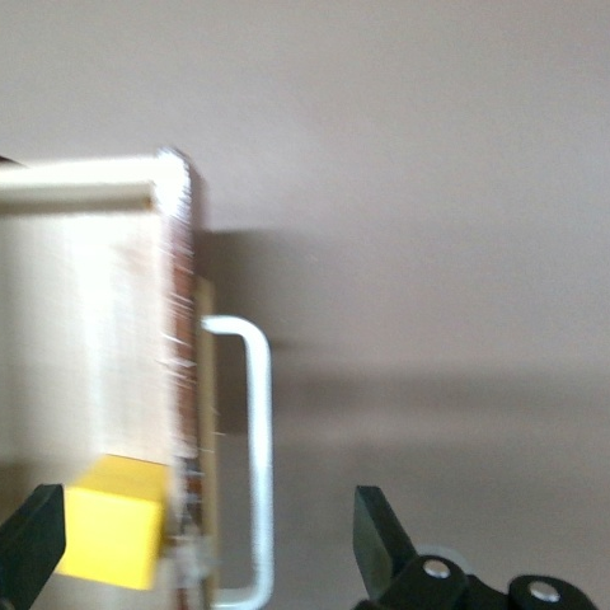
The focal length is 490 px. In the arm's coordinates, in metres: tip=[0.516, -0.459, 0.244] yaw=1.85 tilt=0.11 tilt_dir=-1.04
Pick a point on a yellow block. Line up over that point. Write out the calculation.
Yellow block: pixel (115, 505)
Going straight down, the gripper lands at: (262, 349)
Offset right in the picture ≈ -0.062 m
Offset up in the picture ≈ -0.043 m
Picture right, in the arm's axes = (cos(yaw), sin(yaw)) = (cos(1.85), sin(1.85)) = (-0.276, 0.961)
Picture up, in the arm's axes = (-sin(yaw), cos(yaw)) = (-0.961, -0.276)
Move = offset right × picture right + offset up × picture up = -0.062 × (-0.276, 0.961) + (-0.043) × (-0.961, -0.276) = (0.058, -0.048) m
Target = tip + move = (0.516, -0.459) + (0.058, -0.048) = (0.574, -0.507) m
Distance to move = √(0.058² + (-0.048)²) = 0.075 m
Already lined up (within 0.02 m)? 0.075 ≥ 0.02, so no
